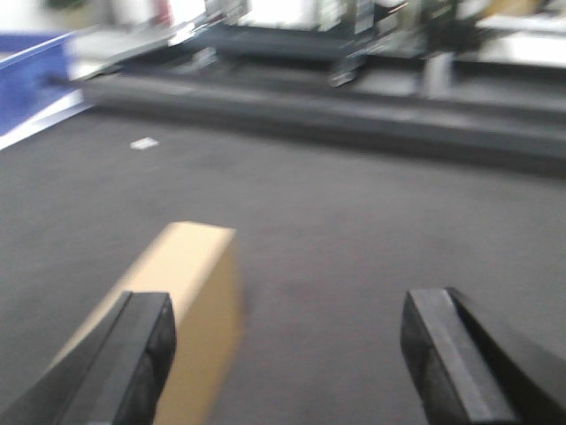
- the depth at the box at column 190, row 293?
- Looking through the camera, the box at column 190, row 293 is about 35.8 centimeters away.
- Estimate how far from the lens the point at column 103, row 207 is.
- The point at column 103, row 207 lies at roughly 74.0 centimeters from the camera.
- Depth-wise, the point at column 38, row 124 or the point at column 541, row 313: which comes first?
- Looking at the point at column 38, row 124 and the point at column 541, row 313, what sits nearer the lens is the point at column 541, row 313.
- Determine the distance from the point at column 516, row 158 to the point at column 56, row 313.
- The point at column 516, row 158 and the point at column 56, row 313 are 81.1 centimeters apart.
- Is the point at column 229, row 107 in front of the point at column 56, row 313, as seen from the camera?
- No.
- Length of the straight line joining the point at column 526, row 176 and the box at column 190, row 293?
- The real-world distance between the point at column 526, row 176 and the box at column 190, row 293 is approximately 72.4 centimeters.
